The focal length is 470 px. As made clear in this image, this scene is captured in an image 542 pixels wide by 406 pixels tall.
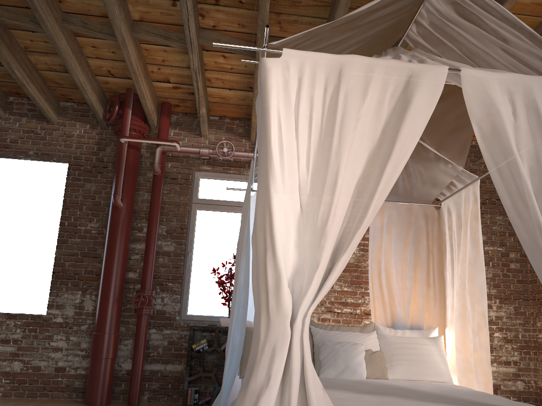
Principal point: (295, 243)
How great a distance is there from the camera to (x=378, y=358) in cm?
375

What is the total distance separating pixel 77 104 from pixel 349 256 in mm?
4823

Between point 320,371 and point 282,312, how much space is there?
189 centimetres

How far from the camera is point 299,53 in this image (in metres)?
2.10

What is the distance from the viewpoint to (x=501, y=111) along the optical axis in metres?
2.14

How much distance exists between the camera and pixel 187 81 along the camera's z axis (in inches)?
197

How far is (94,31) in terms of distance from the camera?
4.11 meters

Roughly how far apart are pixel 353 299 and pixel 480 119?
3562 millimetres

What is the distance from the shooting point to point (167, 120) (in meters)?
5.39

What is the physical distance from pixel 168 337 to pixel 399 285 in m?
2.62

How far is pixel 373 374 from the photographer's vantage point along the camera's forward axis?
367 cm

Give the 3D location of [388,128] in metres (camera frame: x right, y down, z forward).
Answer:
(0.43, -0.53, 2.14)

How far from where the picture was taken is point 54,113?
5400 mm

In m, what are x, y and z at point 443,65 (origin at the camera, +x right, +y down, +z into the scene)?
(0.69, -0.83, 2.18)

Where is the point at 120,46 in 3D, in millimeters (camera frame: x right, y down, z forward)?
(-1504, -1699, 4030)

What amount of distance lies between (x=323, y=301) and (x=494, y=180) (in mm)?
3470

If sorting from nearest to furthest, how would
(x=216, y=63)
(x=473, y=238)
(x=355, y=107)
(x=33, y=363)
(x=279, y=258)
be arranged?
(x=279, y=258) < (x=355, y=107) < (x=473, y=238) < (x=216, y=63) < (x=33, y=363)

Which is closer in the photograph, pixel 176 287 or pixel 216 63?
pixel 216 63

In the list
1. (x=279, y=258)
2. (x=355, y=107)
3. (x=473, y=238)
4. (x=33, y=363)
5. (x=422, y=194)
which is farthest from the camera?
(x=33, y=363)

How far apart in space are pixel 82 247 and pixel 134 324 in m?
1.06

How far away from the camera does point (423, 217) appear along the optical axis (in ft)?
14.6

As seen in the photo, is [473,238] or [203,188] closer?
[473,238]

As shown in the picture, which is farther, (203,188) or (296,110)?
(203,188)
